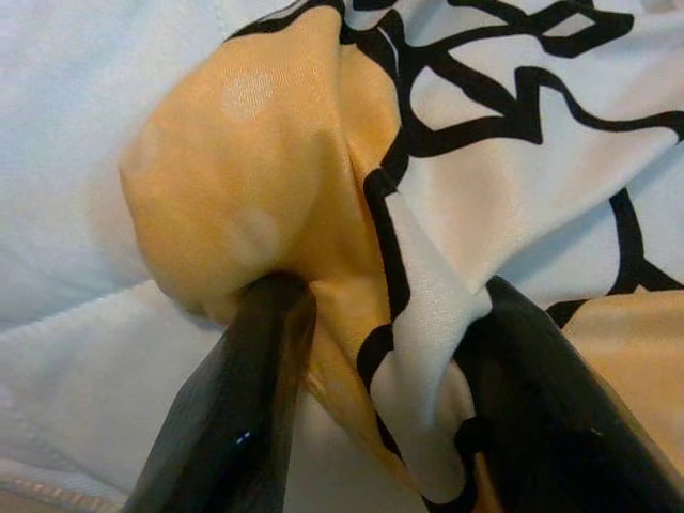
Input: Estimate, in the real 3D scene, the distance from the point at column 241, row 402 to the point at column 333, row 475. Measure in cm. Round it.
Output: 5 cm
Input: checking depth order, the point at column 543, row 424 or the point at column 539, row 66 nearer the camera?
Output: the point at column 543, row 424
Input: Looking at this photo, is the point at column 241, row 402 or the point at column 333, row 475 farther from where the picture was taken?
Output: the point at column 333, row 475
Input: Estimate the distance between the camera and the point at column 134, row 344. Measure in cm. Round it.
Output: 10 cm
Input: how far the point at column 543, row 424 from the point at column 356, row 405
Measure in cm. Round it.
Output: 4 cm
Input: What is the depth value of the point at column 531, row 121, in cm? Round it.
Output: 10 cm
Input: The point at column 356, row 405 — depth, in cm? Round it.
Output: 9 cm
